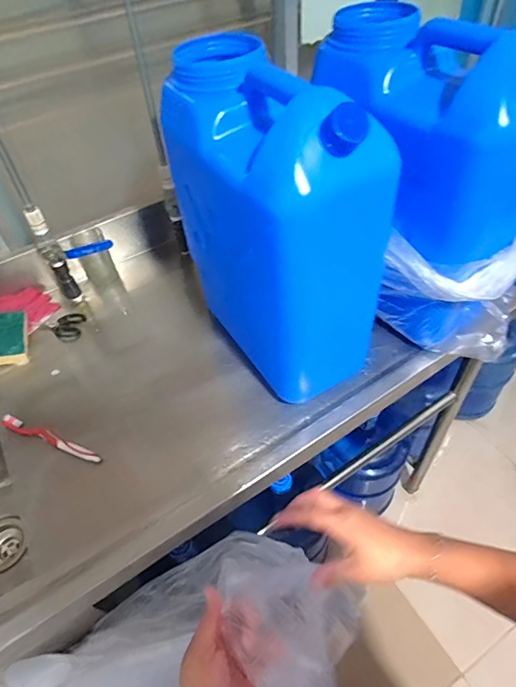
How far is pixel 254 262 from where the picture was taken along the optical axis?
1.953 feet

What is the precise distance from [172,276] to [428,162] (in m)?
0.642

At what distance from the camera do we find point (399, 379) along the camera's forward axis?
2.351 feet

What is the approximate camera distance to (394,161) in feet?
1.436

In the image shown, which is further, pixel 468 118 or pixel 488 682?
pixel 488 682

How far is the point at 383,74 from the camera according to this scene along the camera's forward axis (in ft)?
1.801

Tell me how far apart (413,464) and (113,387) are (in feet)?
3.267

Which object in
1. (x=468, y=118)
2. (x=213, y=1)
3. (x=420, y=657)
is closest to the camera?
(x=468, y=118)

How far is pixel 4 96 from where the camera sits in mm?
936

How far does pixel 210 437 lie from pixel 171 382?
0.156 m

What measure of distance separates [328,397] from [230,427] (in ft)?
0.534

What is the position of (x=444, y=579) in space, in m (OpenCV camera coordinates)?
(0.185, 0.234, 0.426)

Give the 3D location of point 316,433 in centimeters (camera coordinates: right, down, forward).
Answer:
(9.0, 13.8, 65.9)

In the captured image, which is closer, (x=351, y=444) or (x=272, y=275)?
(x=272, y=275)

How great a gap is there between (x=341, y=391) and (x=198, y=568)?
0.336 meters

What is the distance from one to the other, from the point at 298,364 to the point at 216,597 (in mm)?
342

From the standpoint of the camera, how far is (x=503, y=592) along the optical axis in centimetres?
40.2

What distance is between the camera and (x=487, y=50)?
1.550ft

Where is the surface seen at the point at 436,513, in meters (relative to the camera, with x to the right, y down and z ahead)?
(0.604, 0.576, 1.454)

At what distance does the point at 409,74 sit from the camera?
1.799 feet

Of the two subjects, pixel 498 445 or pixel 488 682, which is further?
pixel 498 445

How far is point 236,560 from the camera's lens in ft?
1.895

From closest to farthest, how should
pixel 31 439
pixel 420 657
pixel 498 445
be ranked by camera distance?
pixel 31 439
pixel 420 657
pixel 498 445
